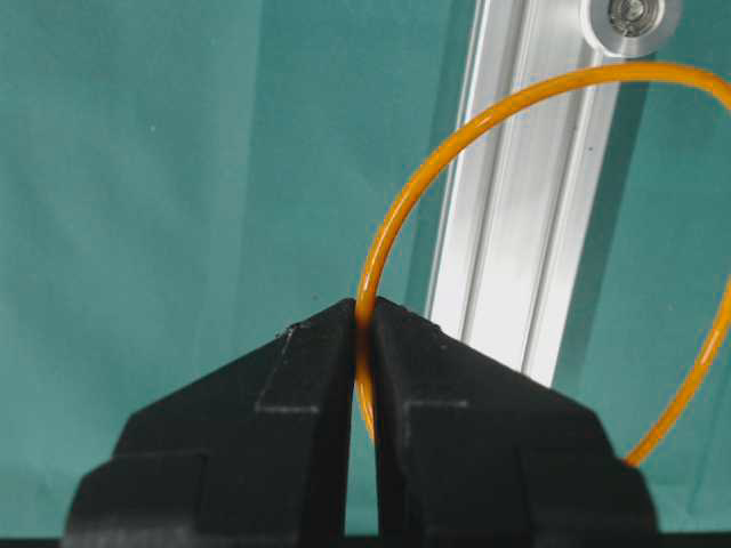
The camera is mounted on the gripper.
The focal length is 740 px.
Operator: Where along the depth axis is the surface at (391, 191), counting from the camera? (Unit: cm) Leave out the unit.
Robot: 34.6
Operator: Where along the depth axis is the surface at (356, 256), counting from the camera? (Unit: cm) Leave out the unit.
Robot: 35.8
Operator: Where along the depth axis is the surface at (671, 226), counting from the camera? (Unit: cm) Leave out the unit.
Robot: 35.3
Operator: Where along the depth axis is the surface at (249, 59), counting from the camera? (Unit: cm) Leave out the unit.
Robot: 32.5
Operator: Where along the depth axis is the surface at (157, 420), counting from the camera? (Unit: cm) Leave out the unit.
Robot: 8.2
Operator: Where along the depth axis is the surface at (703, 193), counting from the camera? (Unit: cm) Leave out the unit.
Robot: 34.7
